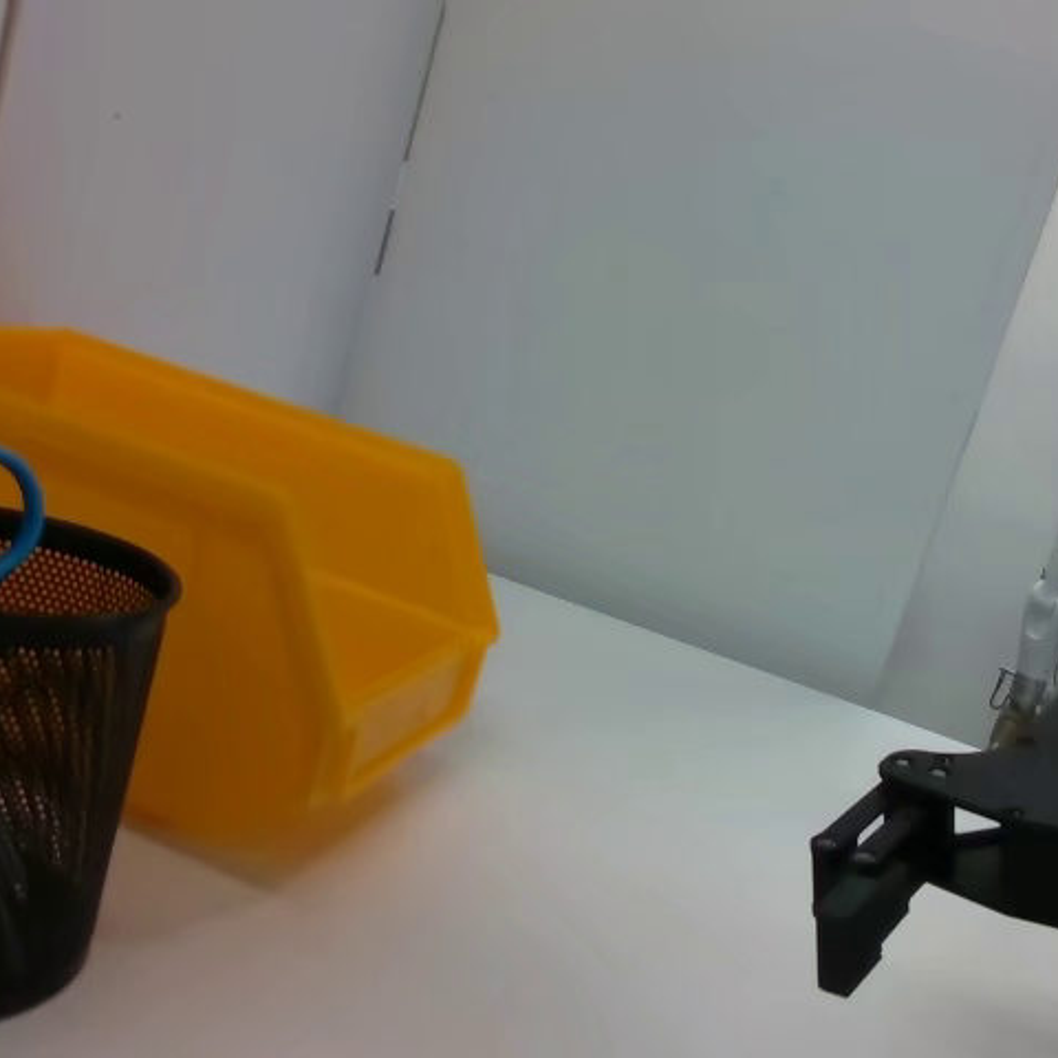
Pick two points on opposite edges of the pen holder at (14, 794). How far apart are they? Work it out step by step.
Actual size ≈ 12.1 cm
Opposite edges: (51, 519), (51, 995)
Size in the image = 995 - 519 = 476 px
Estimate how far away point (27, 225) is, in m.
0.540
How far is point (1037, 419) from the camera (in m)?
2.570
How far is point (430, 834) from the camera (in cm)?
48.5
